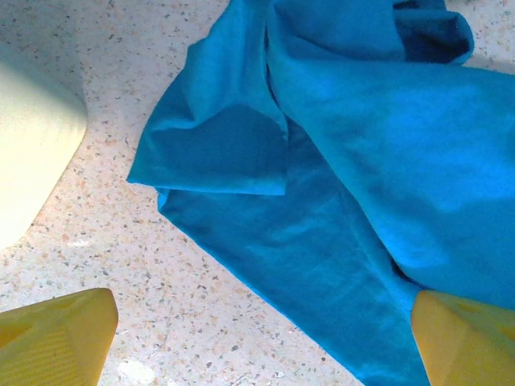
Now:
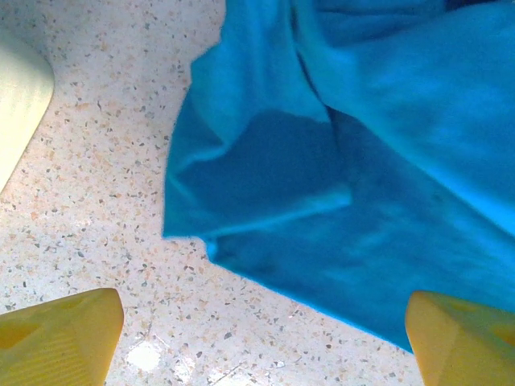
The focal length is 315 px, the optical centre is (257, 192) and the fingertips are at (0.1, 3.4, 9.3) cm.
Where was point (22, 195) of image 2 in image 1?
[54, 219]
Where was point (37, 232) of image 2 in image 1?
[67, 252]
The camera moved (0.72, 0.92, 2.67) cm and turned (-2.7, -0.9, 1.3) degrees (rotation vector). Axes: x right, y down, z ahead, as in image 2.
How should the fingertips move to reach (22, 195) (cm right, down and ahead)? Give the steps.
Same point in image 1: (54, 219)
Lens distortion: small
Corrected for the turn = (54, 219) rotated by (2.7, 0.9, -1.3) degrees = (62, 208)
Shift in x = 62 - 22 = 40 px
Pixels from centre = 62 - 257 = -195 px
Depth = (focal length * move right - pixels from centre * move ahead) / shift = (315 * 0.72 - (-195) * 2.67) / 40 = (226.8 - (-520.65)) / 40 = 747.45 / 40 = 18.7 cm
Right of the camera ≈ -14.2 cm
Down from the camera ≈ 0.2 cm
From the fingertips = (right, down, depth) - fingertips = (-14.2, 0.2, 18.7) - (0.1, 3.4, 9.3) = (-14.3, -3.2, 9.4) cm
Between the fingers? no
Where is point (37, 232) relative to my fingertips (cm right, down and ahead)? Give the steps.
Same point in image 1: (67, 252)
Lens distortion: small
Corrected for the turn = (67, 252) rotated by (2.7, 0.9, -1.3) degrees = (76, 240)
Shift in x = 76 - 37 = 39 px
Pixels from centre = 76 - 257 = -181 px
Depth = (focal length * move right - pixels from centre * move ahead) / shift = (315 * 0.72 - (-181) * 2.67) / 39 = (226.8 - (-483.27)) / 39 = 710.07 / 39 = 18.2 cm
Right of the camera ≈ -12.9 cm
Down from the camera ≈ 2.3 cm
From the fingertips = (right, down, depth) - fingertips = (-12.9, 2.3, 18.2) - (0.1, 3.4, 9.3) = (-13.0, -1.1, 8.9) cm
Between the fingers? no
